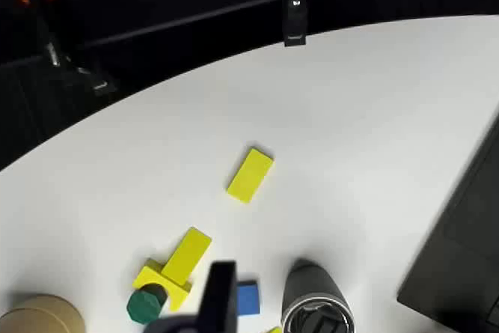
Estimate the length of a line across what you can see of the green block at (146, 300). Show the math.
Real span ≈ 4.9 cm
Endpoints: (137, 323), (154, 283)
Span in pixels = √((154 - 137)² + (323 - 283)²) = 43 px
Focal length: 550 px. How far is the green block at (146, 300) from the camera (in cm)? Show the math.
Depth = focal length · real span / span in pixels = 550 · 4.9 / 43 = 62.7 cm
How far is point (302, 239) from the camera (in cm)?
66.3
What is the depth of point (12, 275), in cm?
65.1
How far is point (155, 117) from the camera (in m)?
0.623
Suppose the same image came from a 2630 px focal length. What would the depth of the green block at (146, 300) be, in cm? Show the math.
Depth = focal length · real span / span in pixels = 2630 · 4.9 / 43 = 299.7 cm
